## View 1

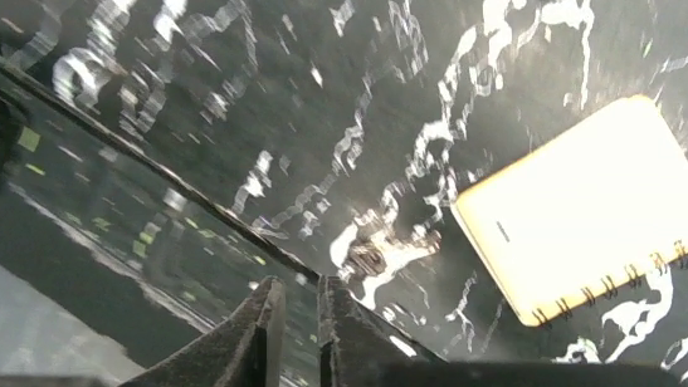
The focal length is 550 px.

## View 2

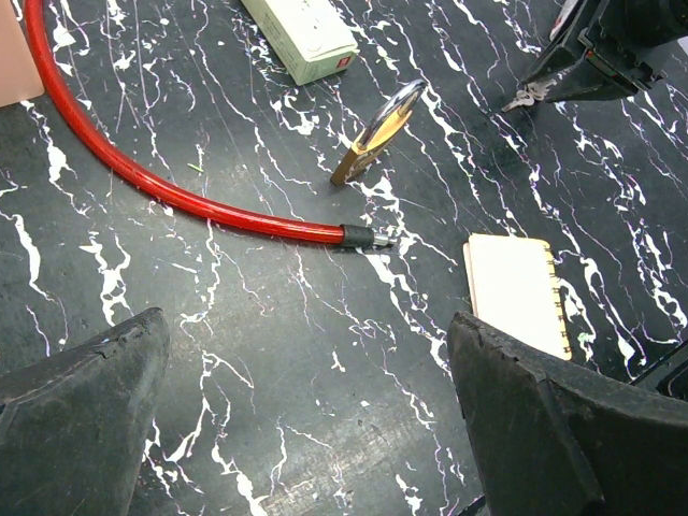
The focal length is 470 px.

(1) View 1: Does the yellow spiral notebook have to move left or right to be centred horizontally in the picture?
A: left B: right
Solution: A: left
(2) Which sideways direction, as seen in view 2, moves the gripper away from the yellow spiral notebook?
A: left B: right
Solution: A: left
